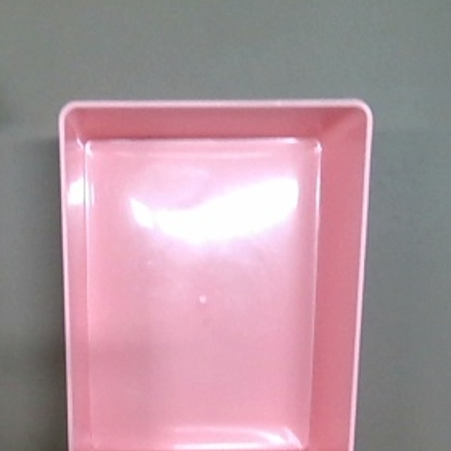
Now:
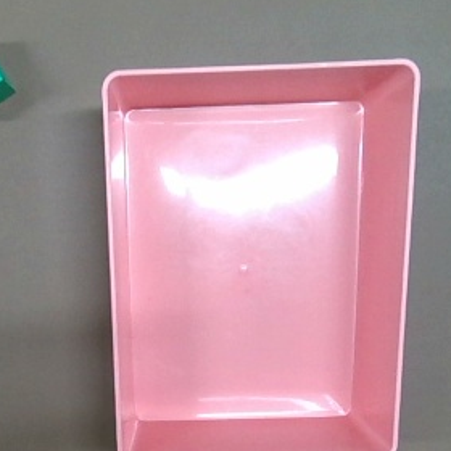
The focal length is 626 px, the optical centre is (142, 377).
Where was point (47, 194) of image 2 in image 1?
[5, 221]
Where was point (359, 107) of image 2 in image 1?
[317, 144]
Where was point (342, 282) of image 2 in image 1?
[299, 316]
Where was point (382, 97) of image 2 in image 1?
[337, 136]
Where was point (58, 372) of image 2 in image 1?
[14, 401]
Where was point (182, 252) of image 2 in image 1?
[141, 282]
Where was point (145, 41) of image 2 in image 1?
[106, 73]
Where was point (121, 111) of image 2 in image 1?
[80, 141]
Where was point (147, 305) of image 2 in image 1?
[105, 334]
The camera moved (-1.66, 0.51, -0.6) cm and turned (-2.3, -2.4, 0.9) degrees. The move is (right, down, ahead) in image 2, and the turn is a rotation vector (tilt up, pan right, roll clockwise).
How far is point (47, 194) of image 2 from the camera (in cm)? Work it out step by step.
In image 1: (5, 221)
Lens distortion: small
Without the rotation = (5, 221) rotated by (2.3, 2.4, -0.9) degrees = (28, 197)
Shift in x = 28 − 47 = -19 px
Pixels from centre = 28 − 142 = -114 px
Depth = (focal length × move right − pixels from centre × move ahead) / shift = (626 × (-1.66) − (-114) × (-0.6)) / (-19) = (-1039.16 − 68.4) / (-19) = -1107.56 / (-19) = 58.3 cm
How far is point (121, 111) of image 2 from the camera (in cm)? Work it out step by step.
In image 1: (80, 141)
Lens distortion: small
Without the rotation = (80, 141) rotated by (2.3, 2.4, -0.9) degrees = (102, 114)
Shift in x = 102 − 121 = -19 px
Pixels from centre = 102 − 142 = -40 px
Depth = (focal length × move right − pixels from centre × move ahead) / shift = (626 × (-1.66) − (-40) × (-0.6)) / (-19) = (-1039.16 − 24) / (-19) = -1063.16 / (-19) = 56.0 cm
